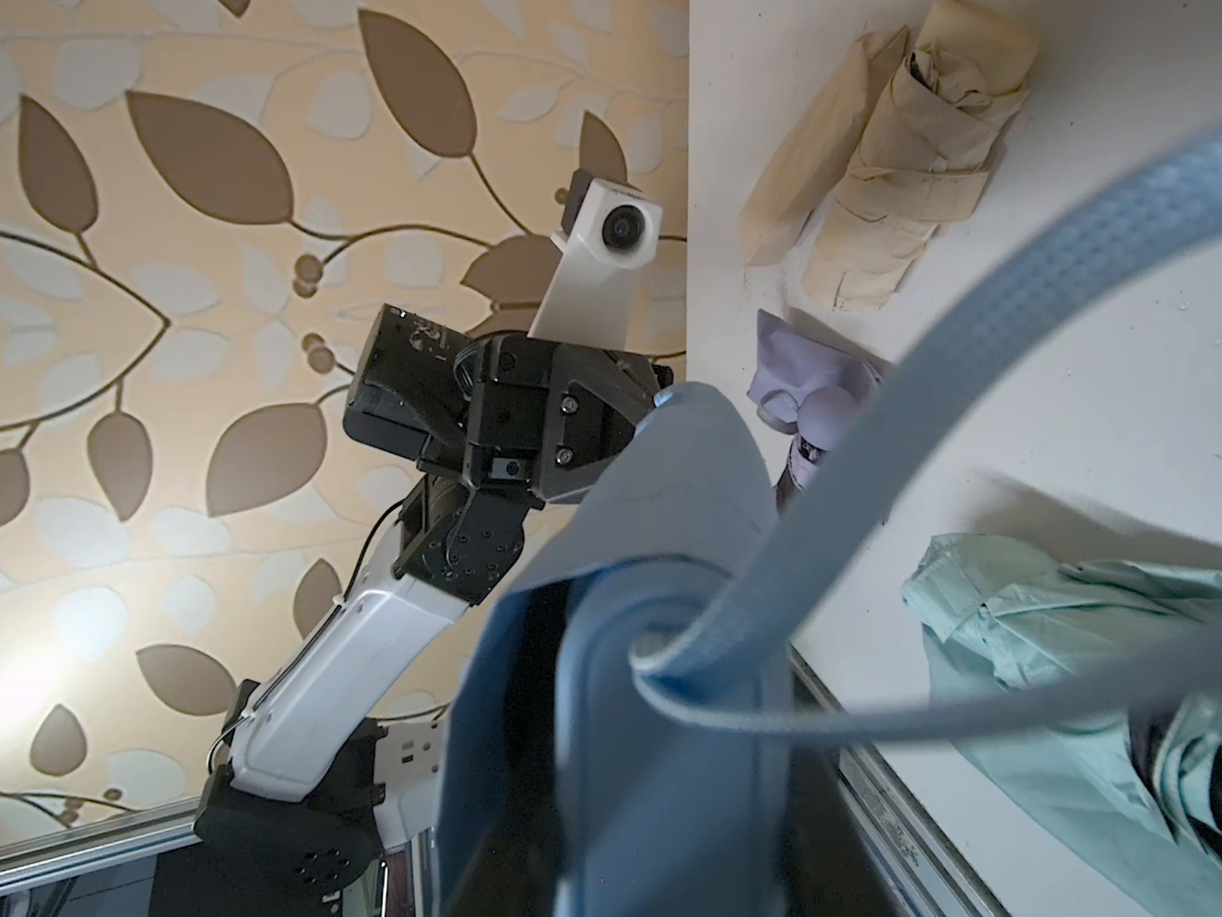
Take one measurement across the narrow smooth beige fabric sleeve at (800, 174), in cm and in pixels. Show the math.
Physical size ~ 17.6 cm
Edge pixels: (744, 255), (904, 26)
Size in the image = sqrt((904 - 744)**2 + (255 - 26)**2) = 279 px
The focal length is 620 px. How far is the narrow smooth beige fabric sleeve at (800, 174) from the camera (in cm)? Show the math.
Depth = focal length * physical size / size in the image = 620 * 17.6 / 279 = 39.1 cm
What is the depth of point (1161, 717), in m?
0.21
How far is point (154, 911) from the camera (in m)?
0.36
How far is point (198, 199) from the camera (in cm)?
61.6
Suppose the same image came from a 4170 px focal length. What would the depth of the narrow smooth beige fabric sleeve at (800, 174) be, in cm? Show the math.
Depth = focal length * physical size / size in the image = 4170 * 17.6 / 279 = 263.1 cm
